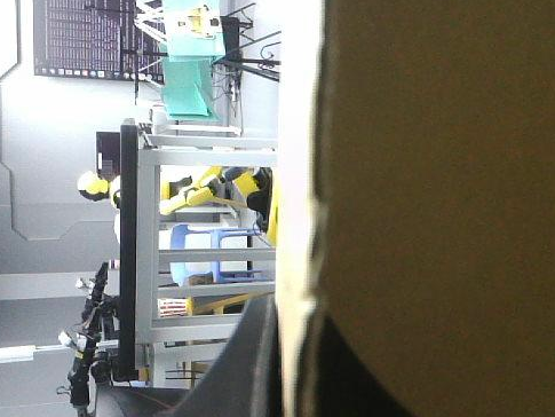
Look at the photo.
does the spot at (34, 197) sit closer to the lens than the spot at (228, 293) does no
Is the spot at (236, 159) nearer than 3.9 ft to the camera or not? no
Find the difference in distance from the camera, the spot at (192, 228) versus the spot at (101, 296). Measure in feet. 5.0 ft
Out of the spot at (267, 61) and the spot at (106, 402), which is closer in? the spot at (106, 402)
For the log: distance between the spot at (101, 296) and the spot at (106, 402)? Measure in feet. 2.0 ft
